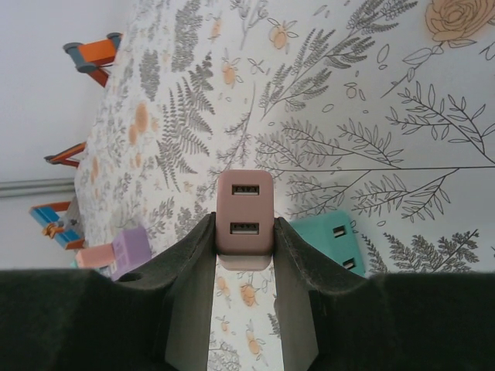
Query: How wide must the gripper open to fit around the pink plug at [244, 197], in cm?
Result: 2.4 centimeters wide.
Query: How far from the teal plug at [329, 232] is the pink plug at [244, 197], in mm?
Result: About 54 millimeters, straight-line.
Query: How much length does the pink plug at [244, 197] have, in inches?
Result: It's 1.8 inches long.
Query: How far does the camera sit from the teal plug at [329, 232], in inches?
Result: 6.2 inches or so.
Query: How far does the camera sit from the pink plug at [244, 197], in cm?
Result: I'd say 13.2 centimeters.
